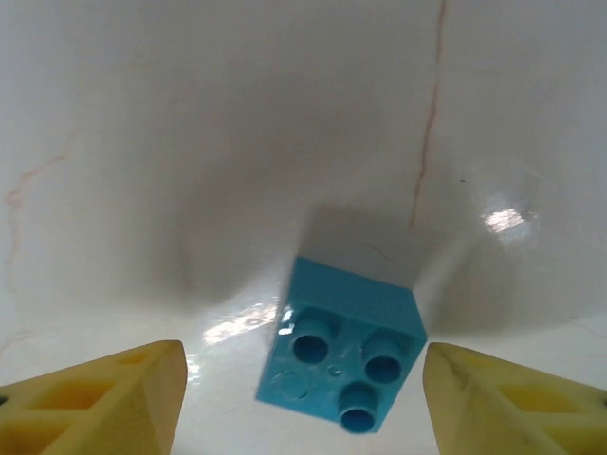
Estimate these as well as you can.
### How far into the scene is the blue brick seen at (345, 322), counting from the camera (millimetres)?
79 millimetres.

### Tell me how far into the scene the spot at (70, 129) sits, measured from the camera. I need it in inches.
3.5 inches.

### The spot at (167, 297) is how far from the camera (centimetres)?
10.4 centimetres.

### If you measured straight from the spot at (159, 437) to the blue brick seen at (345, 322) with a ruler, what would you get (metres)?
0.047 metres.

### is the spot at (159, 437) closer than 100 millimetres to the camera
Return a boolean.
True

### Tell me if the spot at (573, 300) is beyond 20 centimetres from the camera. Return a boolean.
False

